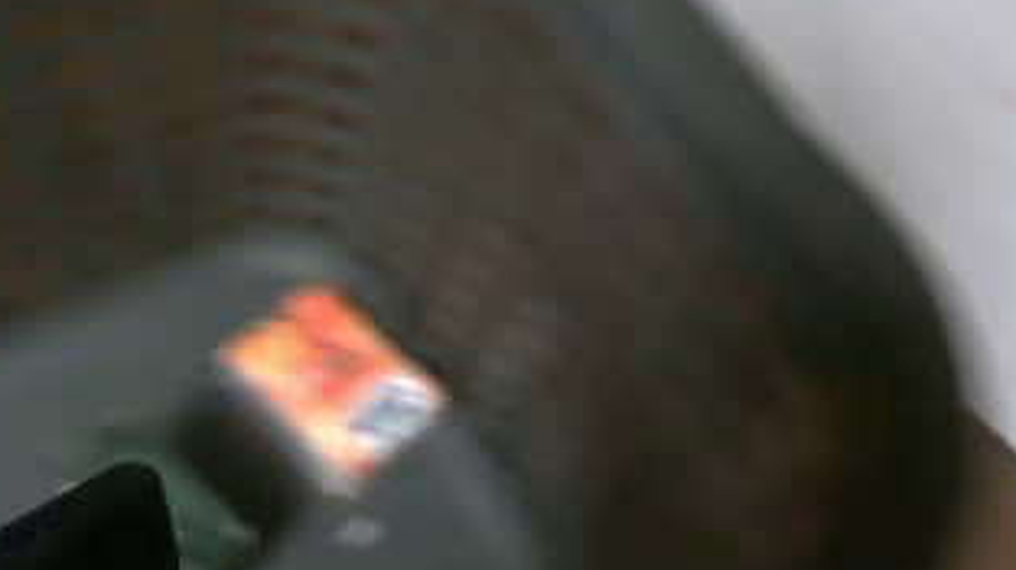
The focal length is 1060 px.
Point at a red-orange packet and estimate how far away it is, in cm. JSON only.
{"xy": [314, 363], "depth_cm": 42.7}
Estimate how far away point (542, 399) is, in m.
0.387
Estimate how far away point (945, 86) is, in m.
0.483
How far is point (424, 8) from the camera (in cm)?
35.2
